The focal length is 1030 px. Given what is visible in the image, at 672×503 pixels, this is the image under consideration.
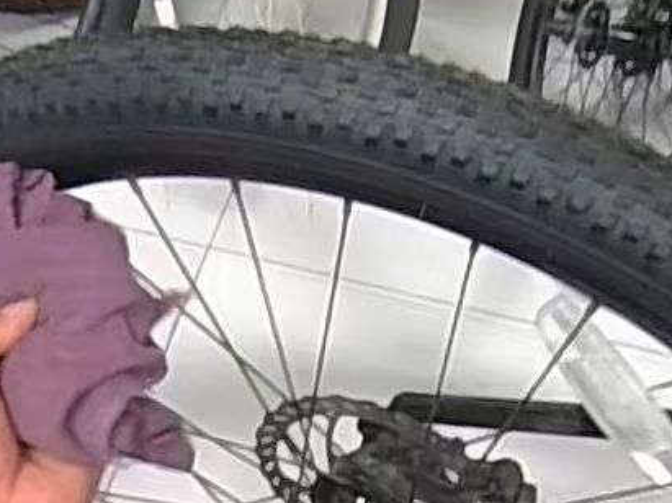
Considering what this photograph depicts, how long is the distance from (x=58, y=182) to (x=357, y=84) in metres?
0.163

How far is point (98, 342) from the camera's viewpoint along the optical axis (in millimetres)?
433

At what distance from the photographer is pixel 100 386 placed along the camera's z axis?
1.423 feet

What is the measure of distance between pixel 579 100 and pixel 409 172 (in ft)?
2.362

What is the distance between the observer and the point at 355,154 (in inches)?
14.82

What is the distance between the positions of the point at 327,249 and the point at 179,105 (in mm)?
788

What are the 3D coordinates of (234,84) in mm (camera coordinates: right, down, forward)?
(-38, -63, 383)

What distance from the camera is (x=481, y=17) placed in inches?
55.30

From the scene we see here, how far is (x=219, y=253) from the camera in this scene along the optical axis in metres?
1.174

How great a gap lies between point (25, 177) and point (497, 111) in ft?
0.707

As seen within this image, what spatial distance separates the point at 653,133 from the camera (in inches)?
37.92

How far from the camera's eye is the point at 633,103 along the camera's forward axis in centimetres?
103.2

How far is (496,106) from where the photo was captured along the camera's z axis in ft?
1.194

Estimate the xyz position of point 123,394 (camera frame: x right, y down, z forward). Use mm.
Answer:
(-89, 59, 435)

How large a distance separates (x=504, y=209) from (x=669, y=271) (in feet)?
0.201

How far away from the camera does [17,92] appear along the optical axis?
42.8cm

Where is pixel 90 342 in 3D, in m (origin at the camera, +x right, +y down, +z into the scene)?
(-0.102, 0.037, 0.431)
